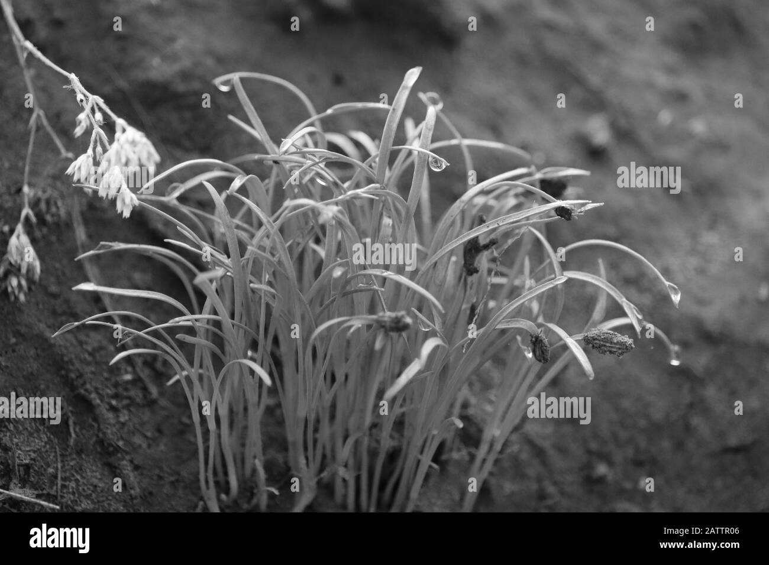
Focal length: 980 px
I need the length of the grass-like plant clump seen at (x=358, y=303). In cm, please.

Approximately 13.1 centimetres.

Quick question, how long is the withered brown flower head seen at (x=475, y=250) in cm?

Approximately 1.2 centimetres.

